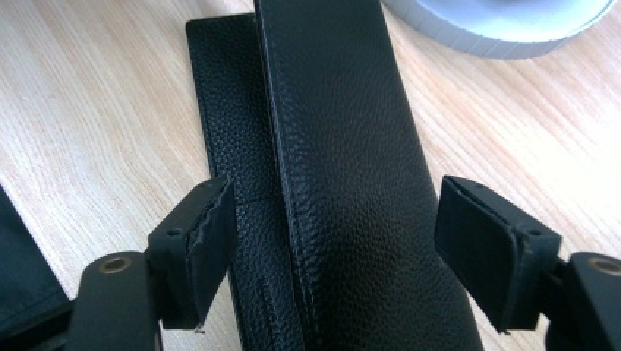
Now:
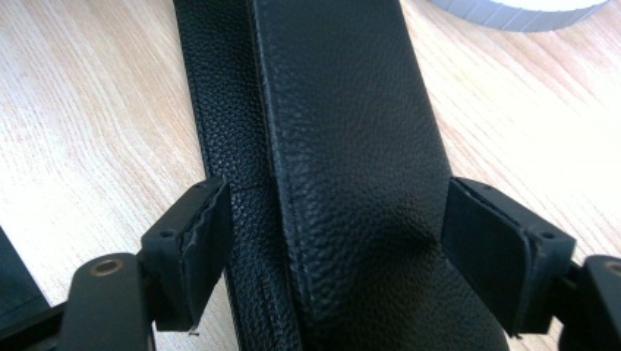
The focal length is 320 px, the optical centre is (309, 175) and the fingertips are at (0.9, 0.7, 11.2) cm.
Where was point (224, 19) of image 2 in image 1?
[231, 49]
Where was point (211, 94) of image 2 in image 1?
[219, 116]
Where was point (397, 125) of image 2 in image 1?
[385, 146]
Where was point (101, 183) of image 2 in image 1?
[119, 195]
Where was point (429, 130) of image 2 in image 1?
[414, 151]
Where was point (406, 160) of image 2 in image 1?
[393, 178]
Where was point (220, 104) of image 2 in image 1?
[227, 125]
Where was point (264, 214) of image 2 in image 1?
[265, 224]
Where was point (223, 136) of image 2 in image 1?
[229, 154]
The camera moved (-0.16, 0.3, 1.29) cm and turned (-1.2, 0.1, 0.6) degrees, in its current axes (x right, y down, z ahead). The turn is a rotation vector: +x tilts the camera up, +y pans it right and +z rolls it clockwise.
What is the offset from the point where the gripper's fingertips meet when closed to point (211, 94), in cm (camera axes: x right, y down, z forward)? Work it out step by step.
Match in image 1: (219, 116)
Lens distortion: small
Corrected for the turn = (219, 116) rotated by (1.2, -0.1, -0.6) degrees = (217, 110)
Disparity in y = 110 - 94 = 16 px
Pixels from centre = 110 - 175 = -65 px
Depth = (focal length * move down - pixels from centre * move ahead) / disparity = (320 * 0.3 - (-65) * 1.29) / 16 = (96 - (-83.85)) / 16 = 179.85 / 16 = 11.2 cm
Right of the camera = (x - centre x) * depth / focal length = (211 - 309) * 11.2 / 320 = -3.4 cm
Down from the camera = (y - centre y) * depth / focal length = (94 - 175) * 11.2 / 320 = -2.8 cm
From the fingertips = (right, down, depth) - fingertips = (-3.4, -2.8, 11.2) - (0.9, 0.7, 11.2) = (-4.3, -3.5, 0.0) cm
Would the fingertips close on that exact spot? no
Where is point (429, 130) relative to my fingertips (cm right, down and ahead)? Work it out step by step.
Match in image 1: (414, 151)
Lens distortion: small
Corrected for the turn = (414, 151) rotated by (1.2, -0.1, -0.6) degrees = (413, 143)
Disparity in x = 413 - 429 = -16 px
Pixels from centre = 413 - 309 = 104 px
Depth = (focal length * move right - pixels from centre * move ahead) / disparity = (320 * (-0.16) - 104 * 1.29) / (-16) = (-51.2 - 134.16) / (-16) = -185.36 / (-16) = 11.6 cm
Right of the camera = (x - centre x) * depth / focal length = (429 - 309) * 11.6 / 320 = 4.3 cm
Down from the camera = (y - centre y) * depth / focal length = (130 - 175) * 11.6 / 320 = -1.6 cm
From the fingertips = (right, down, depth) - fingertips = (4.3, -1.6, 11.6) - (0.9, 0.7, 11.2) = (3.4, -2.3, 0.4) cm
Would the fingertips close on that exact spot? no
